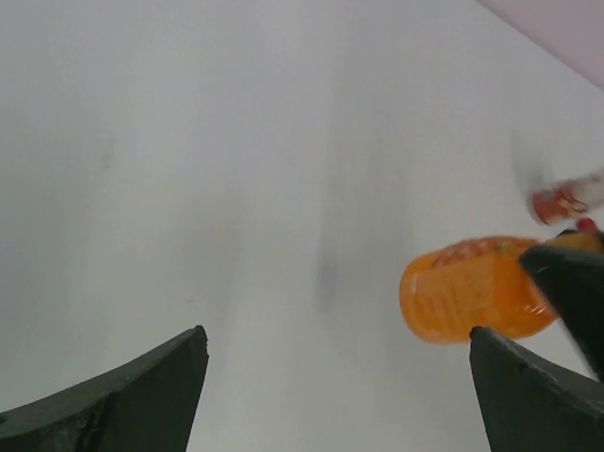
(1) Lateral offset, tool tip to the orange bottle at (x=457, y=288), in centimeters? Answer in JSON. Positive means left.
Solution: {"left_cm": -6.8}
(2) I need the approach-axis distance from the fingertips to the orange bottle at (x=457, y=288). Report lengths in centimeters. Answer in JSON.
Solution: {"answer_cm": 7.9}
